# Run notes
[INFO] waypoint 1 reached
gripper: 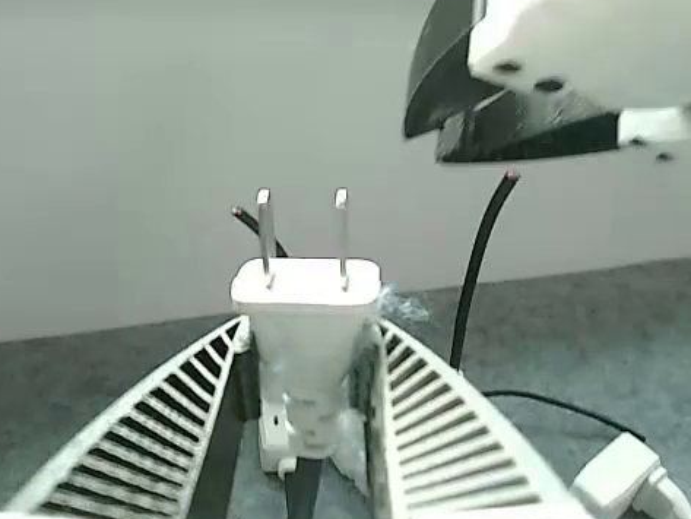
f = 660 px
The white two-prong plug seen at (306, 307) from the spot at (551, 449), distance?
around 29.5 centimeters

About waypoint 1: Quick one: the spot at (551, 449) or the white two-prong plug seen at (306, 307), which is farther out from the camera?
the spot at (551, 449)

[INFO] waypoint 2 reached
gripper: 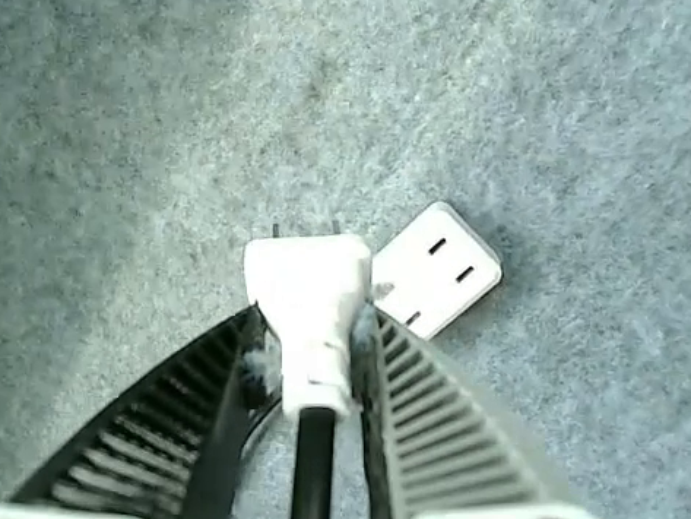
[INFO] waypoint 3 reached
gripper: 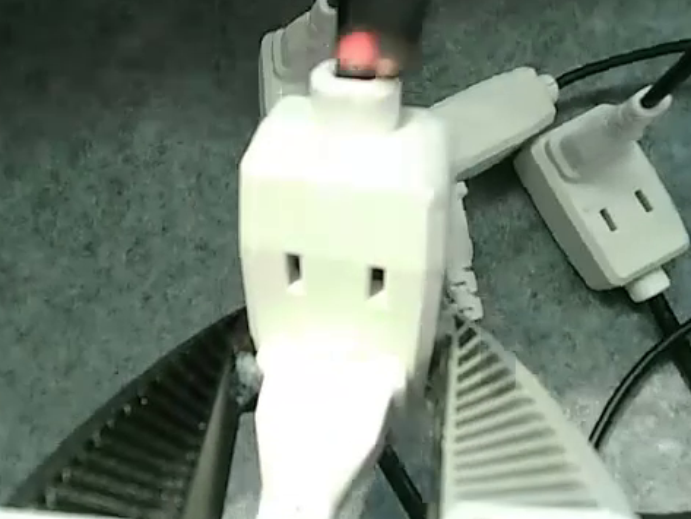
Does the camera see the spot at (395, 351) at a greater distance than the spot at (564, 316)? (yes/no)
no

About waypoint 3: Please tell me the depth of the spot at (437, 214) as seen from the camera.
around 9.9 centimeters

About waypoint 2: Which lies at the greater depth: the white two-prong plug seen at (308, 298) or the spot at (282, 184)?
the spot at (282, 184)

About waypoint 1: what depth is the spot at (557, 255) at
around 54.0 centimeters

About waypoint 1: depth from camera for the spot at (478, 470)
around 9.1 centimeters

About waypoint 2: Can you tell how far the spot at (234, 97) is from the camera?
around 21.1 centimeters

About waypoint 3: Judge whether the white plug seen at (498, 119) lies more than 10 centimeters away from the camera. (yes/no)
yes

